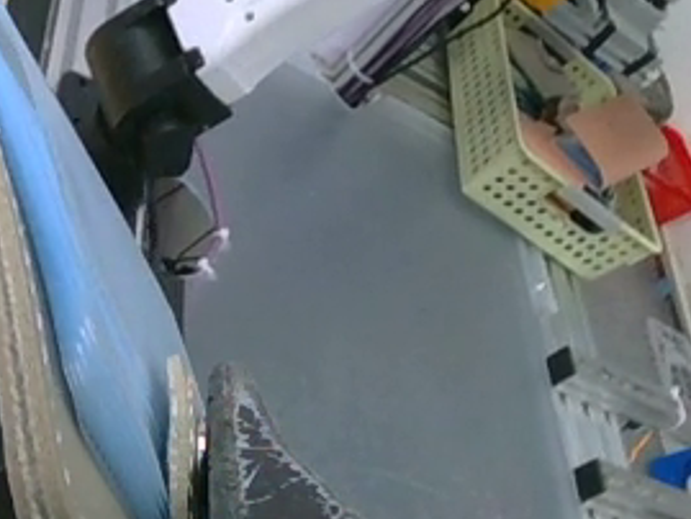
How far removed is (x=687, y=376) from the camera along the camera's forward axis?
295.1cm

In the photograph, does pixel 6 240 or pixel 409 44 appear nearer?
pixel 6 240

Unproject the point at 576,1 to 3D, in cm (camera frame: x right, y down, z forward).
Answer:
(33.1, -37.4, 147.4)

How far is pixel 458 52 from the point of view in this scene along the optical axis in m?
1.14

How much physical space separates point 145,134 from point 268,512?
1.683ft

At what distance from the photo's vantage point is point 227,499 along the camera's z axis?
92mm

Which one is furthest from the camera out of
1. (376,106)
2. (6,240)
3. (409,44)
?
(376,106)

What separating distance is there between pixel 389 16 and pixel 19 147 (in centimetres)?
87.1

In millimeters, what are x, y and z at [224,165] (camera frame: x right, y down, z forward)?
(-96, -74, 785)

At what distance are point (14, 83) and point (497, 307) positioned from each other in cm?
85.5

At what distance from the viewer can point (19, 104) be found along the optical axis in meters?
0.10

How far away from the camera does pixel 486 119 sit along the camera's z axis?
1.02m

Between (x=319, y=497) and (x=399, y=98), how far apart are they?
0.96 metres

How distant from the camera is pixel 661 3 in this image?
150.9 cm

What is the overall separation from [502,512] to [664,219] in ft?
8.93

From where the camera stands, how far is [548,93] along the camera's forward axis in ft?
3.69

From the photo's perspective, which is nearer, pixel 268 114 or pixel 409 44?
pixel 268 114

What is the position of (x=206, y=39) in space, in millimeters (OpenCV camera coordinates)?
(-80, -126, 567)

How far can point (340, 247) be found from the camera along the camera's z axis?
2.718 feet

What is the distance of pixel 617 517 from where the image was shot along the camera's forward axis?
0.87 metres

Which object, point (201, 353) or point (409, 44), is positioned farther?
point (409, 44)

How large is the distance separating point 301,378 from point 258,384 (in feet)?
0.14

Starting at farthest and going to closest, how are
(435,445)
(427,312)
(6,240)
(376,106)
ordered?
(376,106) → (427,312) → (435,445) → (6,240)
